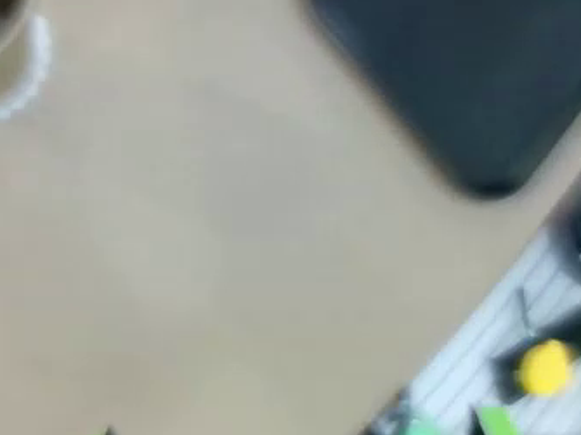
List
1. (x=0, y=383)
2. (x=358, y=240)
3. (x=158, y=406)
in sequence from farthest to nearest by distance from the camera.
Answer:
1. (x=358, y=240)
2. (x=158, y=406)
3. (x=0, y=383)

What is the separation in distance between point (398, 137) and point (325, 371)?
18.4cm

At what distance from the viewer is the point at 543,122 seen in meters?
0.520

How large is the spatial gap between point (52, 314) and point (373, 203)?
243 mm

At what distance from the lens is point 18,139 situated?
0.386m

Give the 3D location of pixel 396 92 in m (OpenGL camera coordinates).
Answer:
(0.080, 0.094, -0.465)

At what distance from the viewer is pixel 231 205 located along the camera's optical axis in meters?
0.434

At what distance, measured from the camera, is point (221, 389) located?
43.3 centimetres

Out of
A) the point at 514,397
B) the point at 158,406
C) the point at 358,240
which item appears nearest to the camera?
the point at 158,406

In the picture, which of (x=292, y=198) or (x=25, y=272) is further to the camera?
(x=292, y=198)

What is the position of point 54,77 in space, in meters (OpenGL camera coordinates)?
(-0.156, 0.094, -0.393)

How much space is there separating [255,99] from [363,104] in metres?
0.083

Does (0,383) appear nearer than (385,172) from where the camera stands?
Yes

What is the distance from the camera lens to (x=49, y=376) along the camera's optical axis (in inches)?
15.49

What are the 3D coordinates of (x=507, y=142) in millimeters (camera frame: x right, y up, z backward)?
(182, 62, -507)

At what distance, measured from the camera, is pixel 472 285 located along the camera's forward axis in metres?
0.500

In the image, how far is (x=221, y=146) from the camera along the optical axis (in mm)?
431

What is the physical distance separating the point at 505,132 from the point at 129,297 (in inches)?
12.90

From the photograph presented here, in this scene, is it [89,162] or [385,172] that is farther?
[385,172]

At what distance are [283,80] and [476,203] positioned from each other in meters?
0.186

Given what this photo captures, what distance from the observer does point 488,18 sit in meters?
0.500

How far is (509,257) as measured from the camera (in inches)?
20.14

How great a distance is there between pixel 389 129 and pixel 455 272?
12.7 centimetres
